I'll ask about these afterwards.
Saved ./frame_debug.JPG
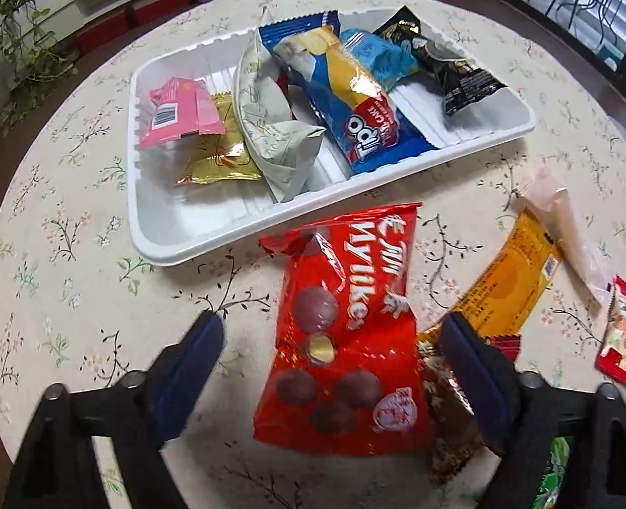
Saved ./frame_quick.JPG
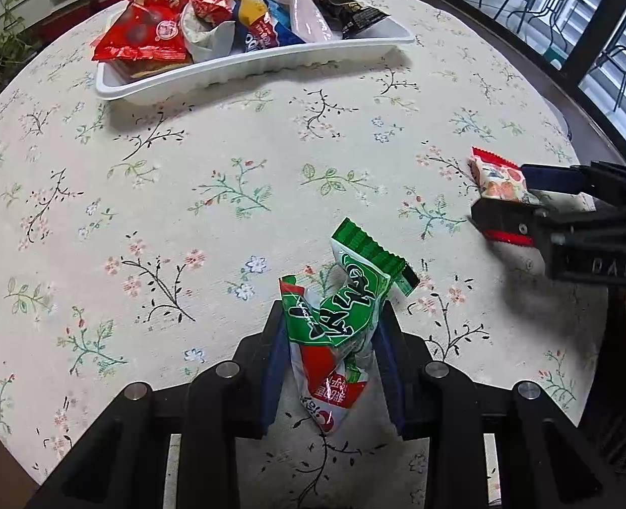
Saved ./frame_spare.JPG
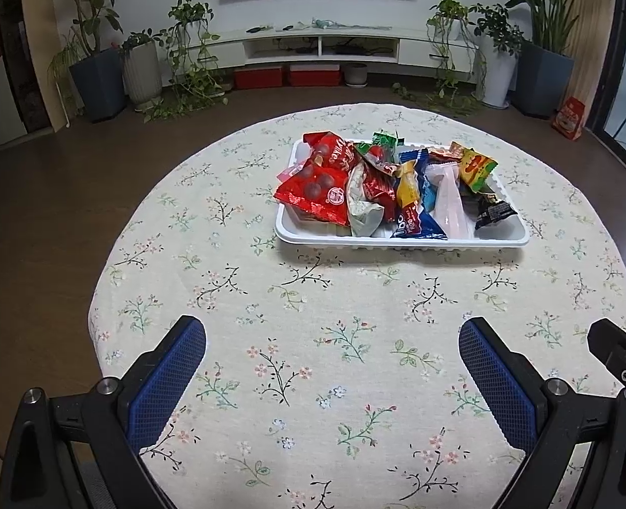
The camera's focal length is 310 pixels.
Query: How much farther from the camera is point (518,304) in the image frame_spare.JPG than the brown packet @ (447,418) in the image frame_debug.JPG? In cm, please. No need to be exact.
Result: 15 cm
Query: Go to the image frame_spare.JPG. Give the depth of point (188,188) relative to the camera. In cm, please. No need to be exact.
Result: approx. 40 cm
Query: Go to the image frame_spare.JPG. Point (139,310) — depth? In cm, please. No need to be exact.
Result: approx. 27 cm
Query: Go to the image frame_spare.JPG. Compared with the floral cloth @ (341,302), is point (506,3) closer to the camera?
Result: no
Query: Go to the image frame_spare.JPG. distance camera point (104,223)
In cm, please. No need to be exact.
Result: approx. 113 cm
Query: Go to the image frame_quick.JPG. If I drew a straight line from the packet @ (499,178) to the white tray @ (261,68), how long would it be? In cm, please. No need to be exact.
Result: approx. 19 cm
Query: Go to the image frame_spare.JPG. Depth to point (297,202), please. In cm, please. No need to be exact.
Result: approx. 32 cm
